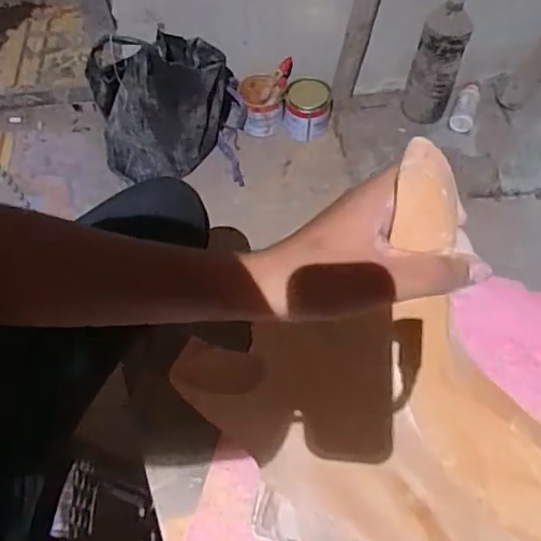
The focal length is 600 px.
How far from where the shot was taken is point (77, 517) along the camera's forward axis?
0.61 meters

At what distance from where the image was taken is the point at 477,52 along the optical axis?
4.612 ft

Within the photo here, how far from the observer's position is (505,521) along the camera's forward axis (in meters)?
0.46

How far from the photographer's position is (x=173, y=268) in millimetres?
365

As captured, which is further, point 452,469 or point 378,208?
point 452,469

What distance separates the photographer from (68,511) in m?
0.59

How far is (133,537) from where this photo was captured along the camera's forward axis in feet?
2.64

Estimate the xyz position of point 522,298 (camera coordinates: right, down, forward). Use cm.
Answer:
(29.1, 3.0, 73.5)

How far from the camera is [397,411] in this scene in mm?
423

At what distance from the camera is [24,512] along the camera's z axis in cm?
49.8

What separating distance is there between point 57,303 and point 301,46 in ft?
3.52

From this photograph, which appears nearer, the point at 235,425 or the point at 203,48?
the point at 235,425

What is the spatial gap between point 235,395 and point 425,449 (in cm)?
14.3

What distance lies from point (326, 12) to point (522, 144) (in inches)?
21.16

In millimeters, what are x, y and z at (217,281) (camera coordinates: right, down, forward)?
(-32, 6, 357)

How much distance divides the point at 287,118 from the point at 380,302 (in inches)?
41.86

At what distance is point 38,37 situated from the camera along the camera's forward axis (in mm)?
1574

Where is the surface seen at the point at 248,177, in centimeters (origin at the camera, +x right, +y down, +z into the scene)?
(-5.1, -21.3, 135.5)

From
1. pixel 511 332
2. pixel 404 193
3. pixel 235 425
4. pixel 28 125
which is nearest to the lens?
pixel 404 193

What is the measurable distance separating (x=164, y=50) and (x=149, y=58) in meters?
0.03

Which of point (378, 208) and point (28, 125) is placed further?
point (28, 125)

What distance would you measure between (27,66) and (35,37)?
0.343 feet

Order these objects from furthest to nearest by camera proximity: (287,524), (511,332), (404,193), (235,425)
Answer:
(511,332), (287,524), (235,425), (404,193)
